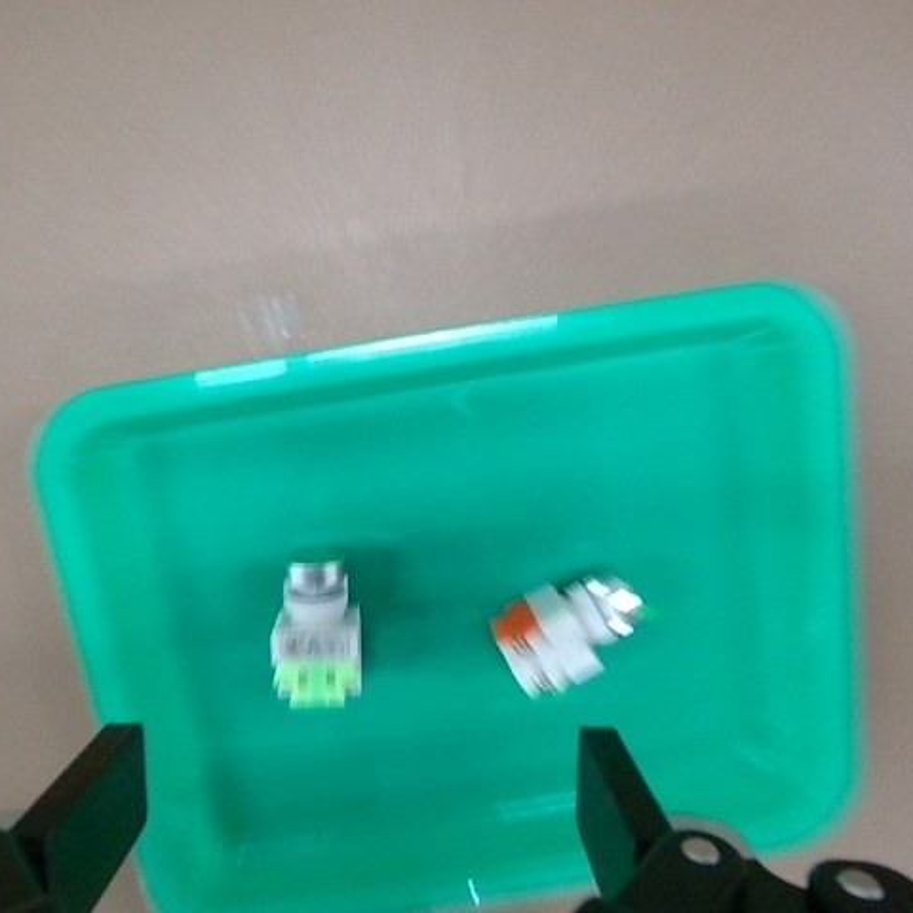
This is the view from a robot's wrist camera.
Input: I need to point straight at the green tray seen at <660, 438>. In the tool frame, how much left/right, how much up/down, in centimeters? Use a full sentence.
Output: To line the gripper up with the green tray seen at <660, 438> in its own frame, it should move 12.3 centimeters right and 5.9 centimeters up.
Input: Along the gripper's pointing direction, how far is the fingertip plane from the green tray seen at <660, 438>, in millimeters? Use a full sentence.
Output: In the pointing direction, the distance still to close between the jaws and the green tray seen at <660, 438> is 174 millimeters.
